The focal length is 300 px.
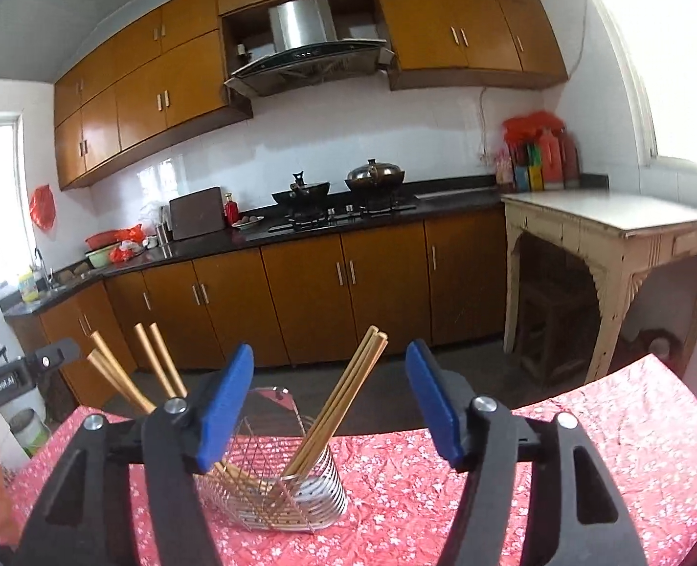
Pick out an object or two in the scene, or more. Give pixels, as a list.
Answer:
- holder (283, 496)

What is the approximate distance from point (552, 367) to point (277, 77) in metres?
1.945

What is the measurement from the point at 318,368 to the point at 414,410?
2.020ft

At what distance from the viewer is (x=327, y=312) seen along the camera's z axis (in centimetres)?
144.4

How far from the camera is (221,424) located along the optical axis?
7.8 cm

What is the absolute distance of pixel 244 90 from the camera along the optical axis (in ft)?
4.523

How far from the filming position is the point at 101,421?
0.194 feet

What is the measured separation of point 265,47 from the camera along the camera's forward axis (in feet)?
4.754

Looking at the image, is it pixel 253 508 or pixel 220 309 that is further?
pixel 220 309

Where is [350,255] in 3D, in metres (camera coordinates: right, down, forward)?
(0.009, -0.123, 1.341)

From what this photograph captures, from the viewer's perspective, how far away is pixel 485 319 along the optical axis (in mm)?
1455

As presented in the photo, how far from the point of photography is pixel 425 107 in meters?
1.595

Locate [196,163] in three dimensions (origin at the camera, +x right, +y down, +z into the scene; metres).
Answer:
(-1.022, -0.813, 1.737)

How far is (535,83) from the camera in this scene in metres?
1.342

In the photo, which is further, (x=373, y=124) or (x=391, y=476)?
(x=373, y=124)

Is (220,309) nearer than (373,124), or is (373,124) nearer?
(220,309)

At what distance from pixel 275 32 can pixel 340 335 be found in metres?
1.708

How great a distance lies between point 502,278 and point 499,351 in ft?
1.269
